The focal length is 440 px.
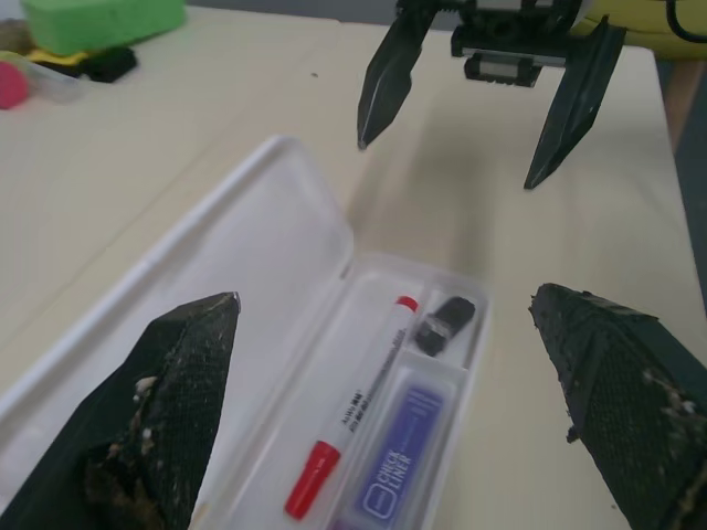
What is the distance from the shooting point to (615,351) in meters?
0.07

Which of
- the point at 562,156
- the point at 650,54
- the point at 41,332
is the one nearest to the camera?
the point at 562,156

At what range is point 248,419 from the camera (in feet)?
0.69

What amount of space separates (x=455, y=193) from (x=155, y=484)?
0.30 metres

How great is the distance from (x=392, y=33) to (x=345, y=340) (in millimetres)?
160

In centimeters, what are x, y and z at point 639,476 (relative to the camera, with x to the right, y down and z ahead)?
(4.5, 3.3, 6.7)

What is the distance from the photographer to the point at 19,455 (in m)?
0.14

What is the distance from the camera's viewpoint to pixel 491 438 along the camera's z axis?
21.1cm

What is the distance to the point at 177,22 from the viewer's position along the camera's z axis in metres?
0.61

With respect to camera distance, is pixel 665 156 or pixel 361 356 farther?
pixel 665 156

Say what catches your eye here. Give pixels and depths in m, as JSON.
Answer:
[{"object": "purple marker", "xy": [400, 453], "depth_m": 0.193}, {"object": "red marker", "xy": [356, 420], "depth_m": 0.208}]

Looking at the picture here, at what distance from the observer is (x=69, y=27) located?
49.4 cm

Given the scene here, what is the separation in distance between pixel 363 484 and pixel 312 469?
24mm

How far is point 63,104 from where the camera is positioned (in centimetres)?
47.2

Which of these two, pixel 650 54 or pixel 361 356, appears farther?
pixel 650 54

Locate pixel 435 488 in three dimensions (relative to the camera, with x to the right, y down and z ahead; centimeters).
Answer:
(3.8, 10.1, 19.7)

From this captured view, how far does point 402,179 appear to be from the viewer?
0.34 metres

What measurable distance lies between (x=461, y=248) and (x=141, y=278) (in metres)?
0.20
